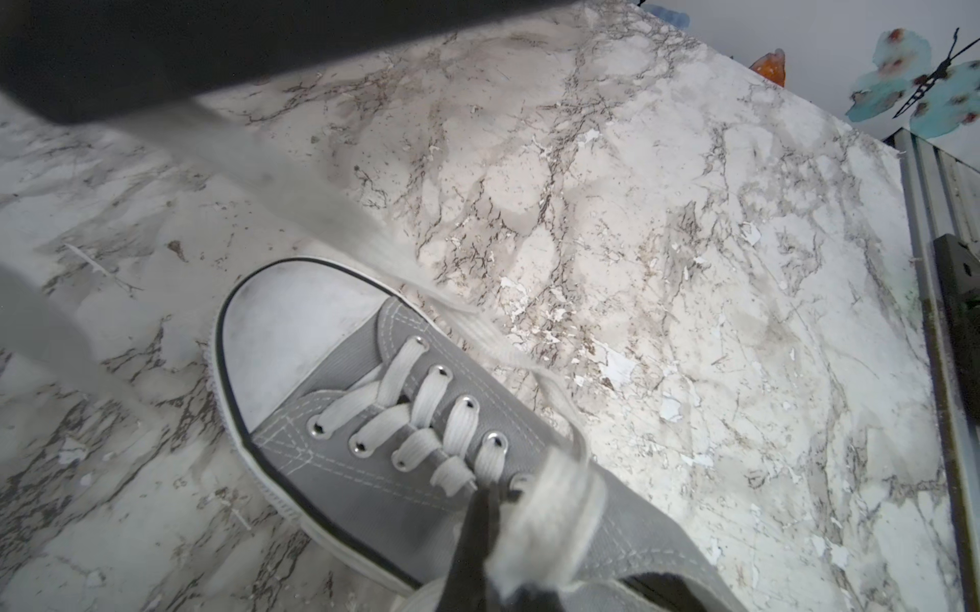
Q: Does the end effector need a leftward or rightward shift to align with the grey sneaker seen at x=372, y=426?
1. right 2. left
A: 2.
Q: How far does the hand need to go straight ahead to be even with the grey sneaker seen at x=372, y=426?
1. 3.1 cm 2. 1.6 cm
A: 1.
